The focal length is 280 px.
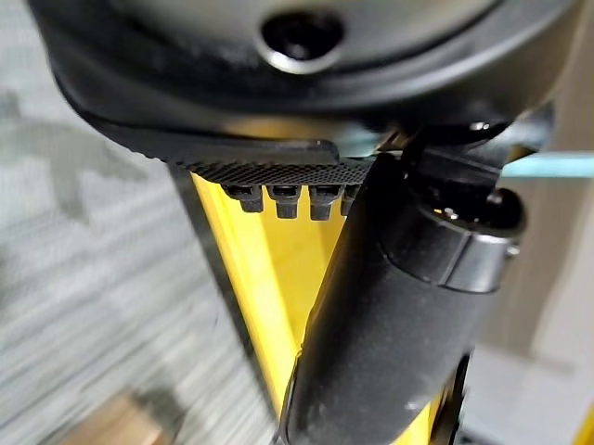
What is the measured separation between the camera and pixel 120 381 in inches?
25.67

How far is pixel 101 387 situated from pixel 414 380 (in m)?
0.797

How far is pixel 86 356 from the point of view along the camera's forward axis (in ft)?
1.941

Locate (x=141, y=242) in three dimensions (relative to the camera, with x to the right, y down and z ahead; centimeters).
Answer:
(-38.7, 1.8, 64.6)

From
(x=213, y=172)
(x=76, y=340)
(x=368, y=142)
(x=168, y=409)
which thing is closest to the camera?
(x=368, y=142)

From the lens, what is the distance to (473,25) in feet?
0.129

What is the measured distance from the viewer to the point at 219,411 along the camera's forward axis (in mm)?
898

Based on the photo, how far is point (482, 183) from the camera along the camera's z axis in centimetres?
6.2

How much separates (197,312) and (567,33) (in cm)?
86.1

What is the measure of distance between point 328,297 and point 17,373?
731mm

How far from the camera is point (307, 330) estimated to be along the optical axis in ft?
0.285

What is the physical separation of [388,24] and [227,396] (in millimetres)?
1079

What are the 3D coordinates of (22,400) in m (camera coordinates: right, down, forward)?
(-0.541, 0.313, 0.514)

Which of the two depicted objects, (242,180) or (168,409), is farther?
(168,409)

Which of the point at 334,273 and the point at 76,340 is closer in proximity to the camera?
the point at 334,273

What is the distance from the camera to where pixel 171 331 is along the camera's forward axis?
73.2 centimetres

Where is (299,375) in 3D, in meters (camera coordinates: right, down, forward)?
(-0.003, 0.045, 0.089)

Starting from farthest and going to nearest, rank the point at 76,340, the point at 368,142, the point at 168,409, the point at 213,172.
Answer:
1. the point at 168,409
2. the point at 76,340
3. the point at 213,172
4. the point at 368,142

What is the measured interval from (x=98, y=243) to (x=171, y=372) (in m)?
0.392

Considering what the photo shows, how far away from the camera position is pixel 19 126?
0.462 metres

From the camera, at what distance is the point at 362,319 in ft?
0.226

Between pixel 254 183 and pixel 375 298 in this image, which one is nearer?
pixel 375 298

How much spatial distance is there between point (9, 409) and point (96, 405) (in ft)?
0.513
